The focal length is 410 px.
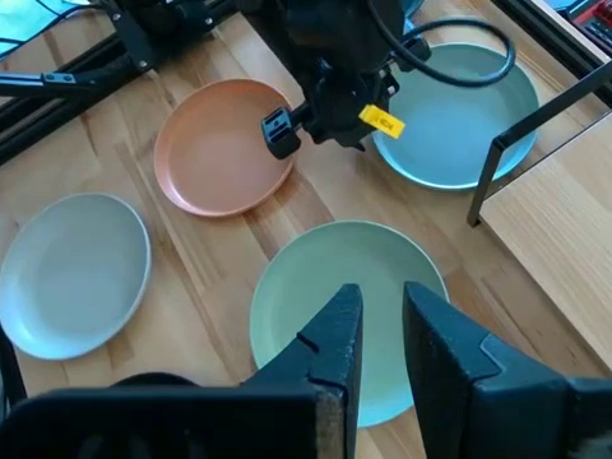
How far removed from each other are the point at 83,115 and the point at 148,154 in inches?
5.31

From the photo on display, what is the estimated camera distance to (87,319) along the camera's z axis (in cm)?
50.4

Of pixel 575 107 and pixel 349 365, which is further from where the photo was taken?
pixel 575 107

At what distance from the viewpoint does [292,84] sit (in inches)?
21.30

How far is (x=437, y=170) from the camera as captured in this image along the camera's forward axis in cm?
45.5

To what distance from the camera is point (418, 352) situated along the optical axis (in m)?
0.084

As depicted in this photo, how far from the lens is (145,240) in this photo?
49.6 cm

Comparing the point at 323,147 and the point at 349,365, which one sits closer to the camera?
the point at 349,365

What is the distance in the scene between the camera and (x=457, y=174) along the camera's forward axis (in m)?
0.448

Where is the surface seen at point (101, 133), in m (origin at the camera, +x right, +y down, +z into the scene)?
(-0.280, -0.133, 0.595)

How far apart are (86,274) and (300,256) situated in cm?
27.5

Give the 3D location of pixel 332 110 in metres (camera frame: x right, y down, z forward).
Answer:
(0.024, -0.105, 0.364)

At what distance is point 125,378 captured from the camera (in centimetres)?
47.5

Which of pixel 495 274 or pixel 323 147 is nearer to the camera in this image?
pixel 495 274

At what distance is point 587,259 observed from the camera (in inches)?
13.63

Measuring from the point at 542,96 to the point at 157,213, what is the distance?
48.0 cm

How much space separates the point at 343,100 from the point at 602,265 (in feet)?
0.890
